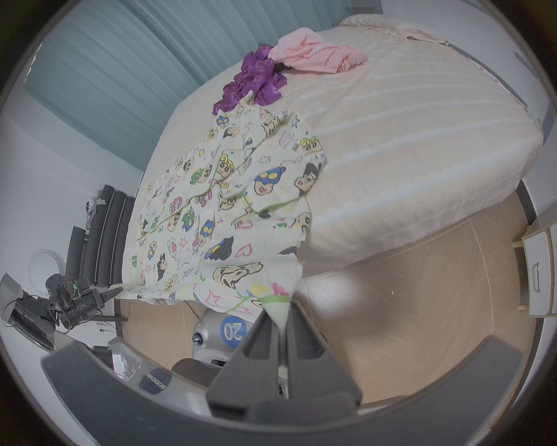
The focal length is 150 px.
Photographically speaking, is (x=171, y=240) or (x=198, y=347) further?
(x=198, y=347)

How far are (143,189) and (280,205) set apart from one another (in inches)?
29.09

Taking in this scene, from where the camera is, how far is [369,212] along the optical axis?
184mm

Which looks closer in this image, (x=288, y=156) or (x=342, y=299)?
(x=288, y=156)

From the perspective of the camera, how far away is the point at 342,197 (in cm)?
19.6

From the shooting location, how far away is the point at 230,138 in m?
0.337

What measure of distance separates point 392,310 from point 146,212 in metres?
0.961

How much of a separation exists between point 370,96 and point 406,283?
601mm

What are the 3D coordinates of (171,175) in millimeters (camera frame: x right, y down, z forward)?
(-352, -158, 421)

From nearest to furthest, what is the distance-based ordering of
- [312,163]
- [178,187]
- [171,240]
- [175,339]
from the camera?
[312,163] → [171,240] → [178,187] → [175,339]

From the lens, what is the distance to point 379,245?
22.0 centimetres

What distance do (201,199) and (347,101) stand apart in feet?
1.215

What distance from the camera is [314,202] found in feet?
0.685

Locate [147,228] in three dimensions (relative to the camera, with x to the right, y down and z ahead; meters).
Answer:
(-0.381, 0.013, 0.351)

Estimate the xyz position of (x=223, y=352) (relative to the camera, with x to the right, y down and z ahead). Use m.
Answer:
(-0.162, 0.378, 0.343)

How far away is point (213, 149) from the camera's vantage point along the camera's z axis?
0.364 metres

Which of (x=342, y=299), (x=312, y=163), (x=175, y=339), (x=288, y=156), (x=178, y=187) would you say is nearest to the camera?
(x=312, y=163)

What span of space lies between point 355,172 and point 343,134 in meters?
0.084

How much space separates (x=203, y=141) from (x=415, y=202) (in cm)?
52.7

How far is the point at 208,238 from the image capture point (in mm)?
251

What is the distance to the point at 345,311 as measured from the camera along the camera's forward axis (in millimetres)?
483

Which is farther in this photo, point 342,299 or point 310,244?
point 342,299

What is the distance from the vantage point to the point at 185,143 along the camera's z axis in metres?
0.483
